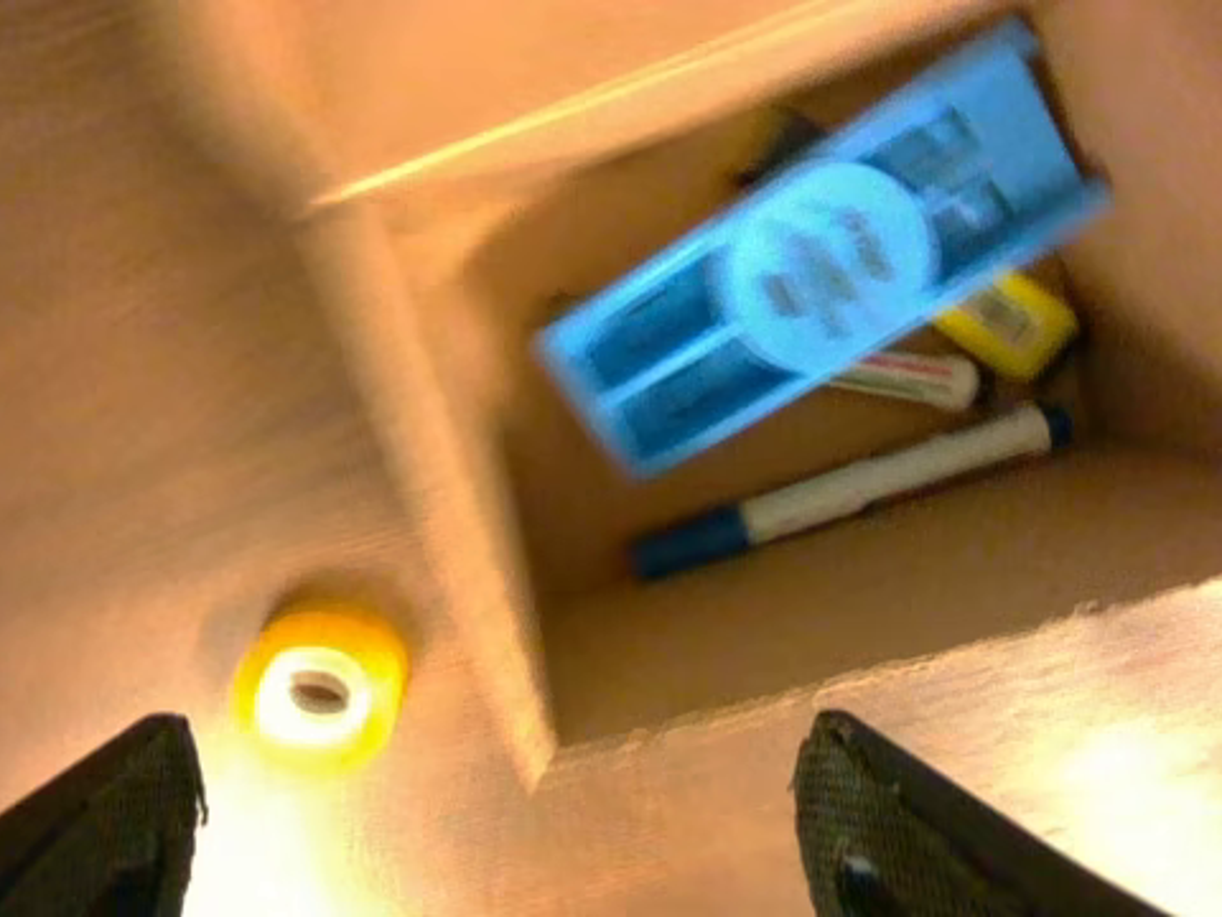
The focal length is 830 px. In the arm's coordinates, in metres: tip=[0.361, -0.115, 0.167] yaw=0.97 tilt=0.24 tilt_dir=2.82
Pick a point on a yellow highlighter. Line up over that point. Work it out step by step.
Yellow highlighter: at (1009, 327)
Where the gripper would land: (543, 444)
Gap right in the picture ≈ 0.138 m
Gap up in the picture ≈ 0.040 m
Picture right, in the arm's axes = (cos(yaw), sin(yaw)) = (cos(0.97), sin(0.97)) = (0.565, 0.825)
Picture up, in the arm's axes = (-sin(yaw), cos(yaw)) = (-0.825, 0.565)
Move = gap right × picture right + gap up × picture up = 0.138 × (0.565, 0.825) + 0.040 × (-0.825, 0.565) = (0.045, 0.136) m
New position = tip + move = (0.361, -0.115) + (0.045, 0.136) = (0.406, 0.021) m
Distance to move = √(0.045² + 0.136²) = 0.143 m
Lined up before the move (within 0.02 m)? 0.143 ≥ 0.02, so no
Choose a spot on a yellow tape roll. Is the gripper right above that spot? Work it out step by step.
Yellow tape roll: at (319, 676)
Where the gripper would land: (543, 444)
Gap right in the picture ≈ -0.074 m
Gap up in the picture ≈ -0.080 m
Picture right, in the arm's axes = (cos(yaw), sin(yaw)) = (cos(0.97), sin(0.97)) = (0.565, 0.825)
Picture up, in the arm's axes = (-sin(yaw), cos(yaw)) = (-0.825, 0.565)
Move = gap right × picture right + gap up × picture up = -0.074 × (0.565, 0.825) + (-0.080) × (-0.825, 0.565) = (0.024, -0.106) m
New position = tip + move = (0.361, -0.115) + (0.024, -0.106) = (0.385, -0.221) m
Distance to move = √(0.024² + (-0.106)²) = 0.109 m
Lined up (within 0.02 m)? 0.109 ≥ 0.02, so no
